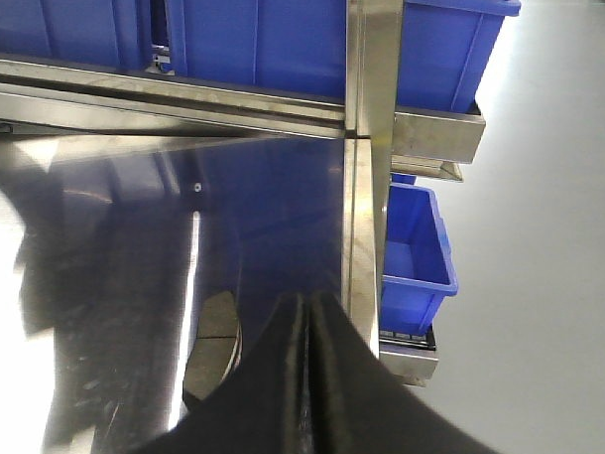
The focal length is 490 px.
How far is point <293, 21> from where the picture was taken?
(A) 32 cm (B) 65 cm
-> B
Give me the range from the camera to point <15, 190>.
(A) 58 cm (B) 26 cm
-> A
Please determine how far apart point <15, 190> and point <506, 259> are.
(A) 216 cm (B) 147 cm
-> B
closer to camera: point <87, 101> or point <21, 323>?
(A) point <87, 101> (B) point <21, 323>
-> B
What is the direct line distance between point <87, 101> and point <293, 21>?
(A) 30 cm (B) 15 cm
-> A
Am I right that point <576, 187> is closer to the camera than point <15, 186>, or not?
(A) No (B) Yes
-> A
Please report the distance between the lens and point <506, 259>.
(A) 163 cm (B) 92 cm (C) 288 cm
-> A
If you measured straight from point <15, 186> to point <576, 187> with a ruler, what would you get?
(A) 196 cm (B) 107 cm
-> A
